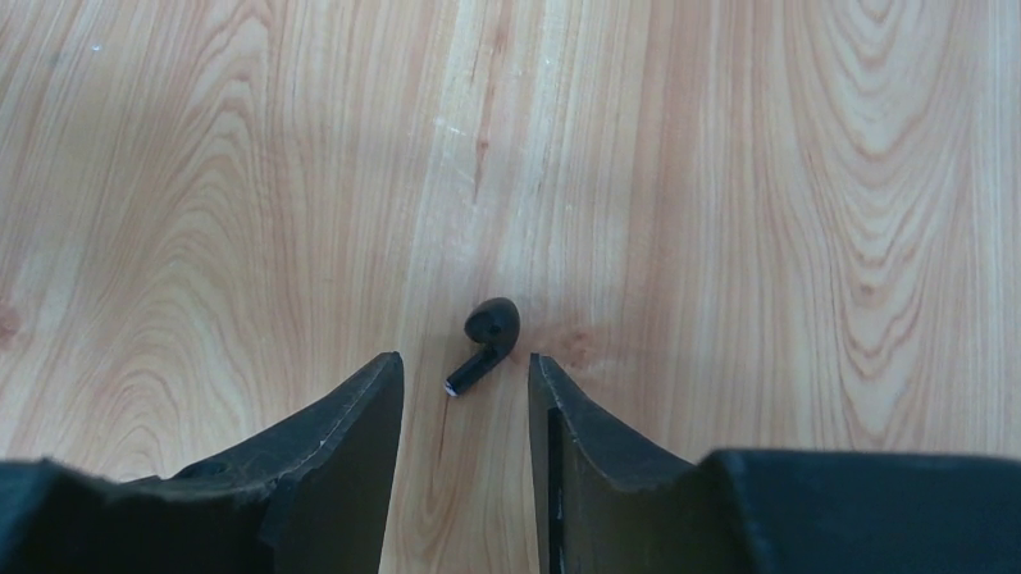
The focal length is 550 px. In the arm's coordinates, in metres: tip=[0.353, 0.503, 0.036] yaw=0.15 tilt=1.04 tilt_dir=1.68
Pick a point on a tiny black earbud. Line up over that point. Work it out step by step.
Tiny black earbud: pixel (492, 326)
Going straight down, the gripper lands at: (458, 372)
Error right in the picture ≈ 0.010 m
Error up in the picture ≈ 0.013 m
Picture right, in the arm's axes = (cos(yaw), sin(yaw)) = (cos(0.15), sin(0.15)) = (0.989, 0.149)
Picture up, in the arm's axes = (-sin(yaw), cos(yaw)) = (-0.149, 0.989)
Move = error right × picture right + error up × picture up = 0.010 × (0.989, 0.149) + 0.013 × (-0.149, 0.989) = (0.008, 0.014) m
New position = tip + move = (0.353, 0.503) + (0.008, 0.014) = (0.361, 0.517) m
Length of the move = √(0.008² + 0.014²) = 0.016 m
Lined up to begin with (within 0.02 m)? 0.016 < 0.02, so yes
